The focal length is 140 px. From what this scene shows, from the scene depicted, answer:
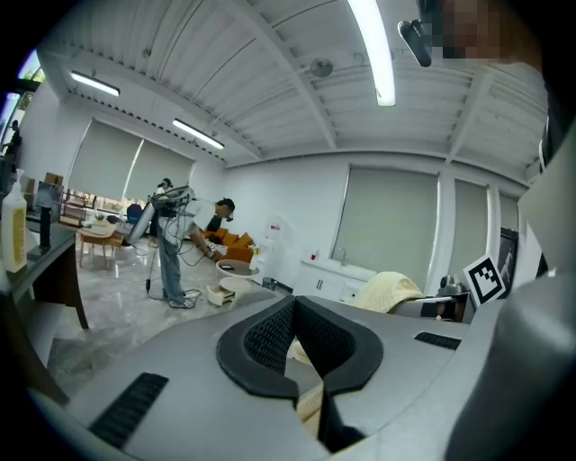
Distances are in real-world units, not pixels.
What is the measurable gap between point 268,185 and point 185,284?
2574 mm

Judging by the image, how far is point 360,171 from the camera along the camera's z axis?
2.175 m

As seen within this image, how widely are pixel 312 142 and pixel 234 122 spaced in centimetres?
159.9

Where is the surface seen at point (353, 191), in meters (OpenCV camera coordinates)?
(1.082, -0.666, 2.198)

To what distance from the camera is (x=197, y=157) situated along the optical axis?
3.456 meters

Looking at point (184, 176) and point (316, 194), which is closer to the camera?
point (316, 194)

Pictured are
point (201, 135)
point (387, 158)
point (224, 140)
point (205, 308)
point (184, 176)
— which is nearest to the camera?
point (205, 308)

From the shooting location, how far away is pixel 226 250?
8.564ft

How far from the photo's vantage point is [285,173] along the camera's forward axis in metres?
2.898

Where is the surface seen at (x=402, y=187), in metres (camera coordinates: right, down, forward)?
(1.802, -0.676, 1.783)

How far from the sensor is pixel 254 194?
329.9cm

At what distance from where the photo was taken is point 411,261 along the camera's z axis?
5.197 ft

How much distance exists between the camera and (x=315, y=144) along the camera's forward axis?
238.9 cm

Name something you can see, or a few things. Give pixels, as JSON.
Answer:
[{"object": "garment", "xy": [391, 289]}]

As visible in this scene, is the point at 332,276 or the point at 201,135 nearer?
the point at 332,276

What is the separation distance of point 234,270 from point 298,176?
2.135m

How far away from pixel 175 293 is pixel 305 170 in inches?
112.50

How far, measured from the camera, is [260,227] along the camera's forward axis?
9.827 ft
